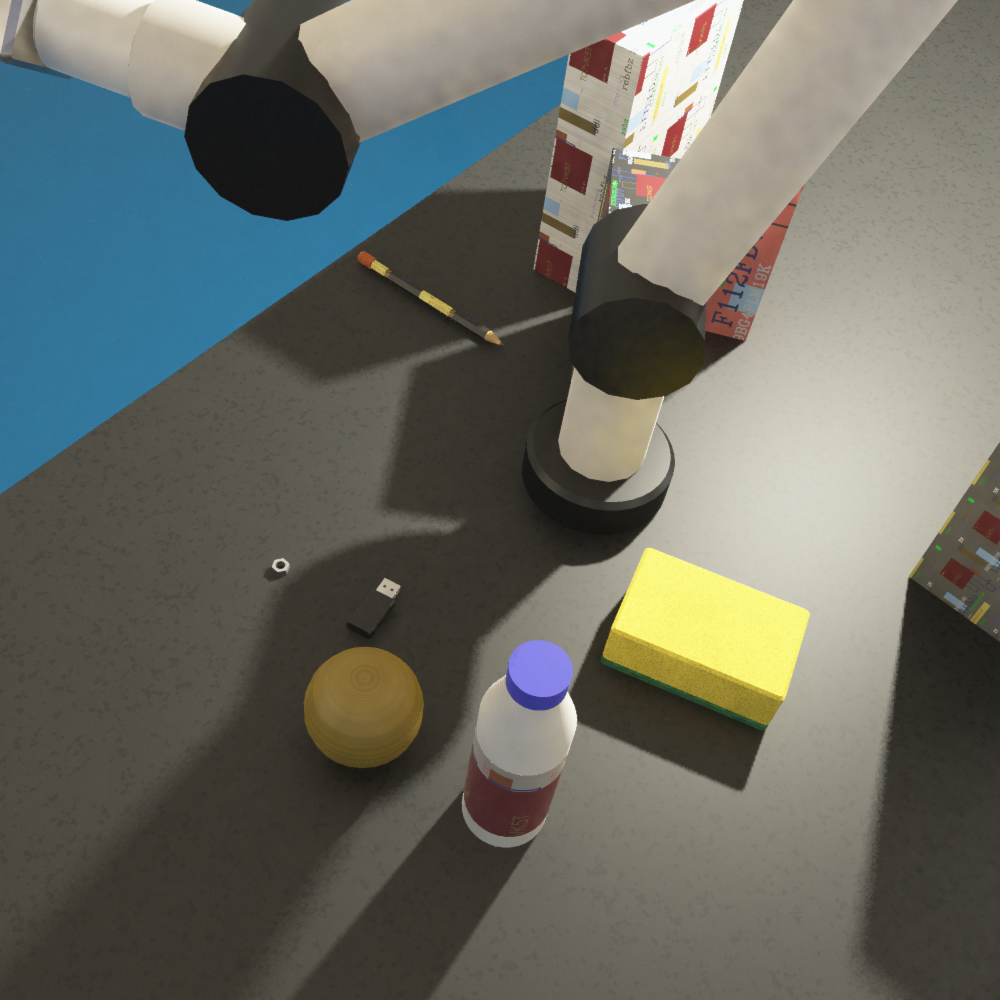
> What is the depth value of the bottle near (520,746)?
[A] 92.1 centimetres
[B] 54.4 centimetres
B
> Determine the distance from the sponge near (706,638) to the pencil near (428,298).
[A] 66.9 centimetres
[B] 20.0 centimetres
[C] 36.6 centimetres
C
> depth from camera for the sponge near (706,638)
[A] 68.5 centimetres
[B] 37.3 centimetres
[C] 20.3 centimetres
A
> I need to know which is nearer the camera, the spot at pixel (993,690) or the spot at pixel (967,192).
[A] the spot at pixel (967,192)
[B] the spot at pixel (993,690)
B
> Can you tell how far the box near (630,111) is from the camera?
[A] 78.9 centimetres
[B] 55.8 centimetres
A
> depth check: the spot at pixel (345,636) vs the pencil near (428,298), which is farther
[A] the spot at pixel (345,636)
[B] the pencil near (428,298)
B
